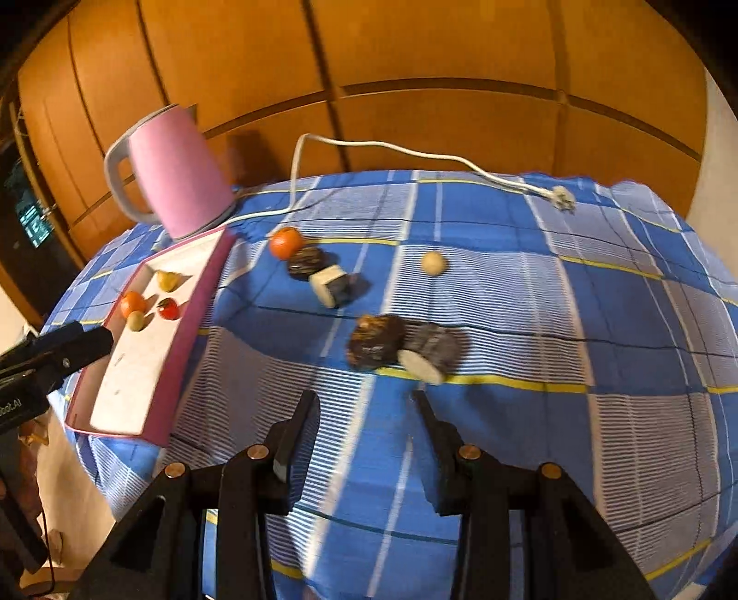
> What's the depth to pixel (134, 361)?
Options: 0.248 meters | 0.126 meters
0.248 meters
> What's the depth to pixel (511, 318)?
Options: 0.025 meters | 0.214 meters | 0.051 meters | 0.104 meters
0.214 meters
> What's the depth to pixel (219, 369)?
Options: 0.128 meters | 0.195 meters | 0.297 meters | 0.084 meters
0.195 meters
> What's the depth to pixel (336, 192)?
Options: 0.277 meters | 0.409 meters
0.409 meters
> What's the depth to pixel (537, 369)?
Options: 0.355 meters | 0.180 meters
0.180 meters
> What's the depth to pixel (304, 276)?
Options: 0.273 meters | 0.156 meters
0.273 meters
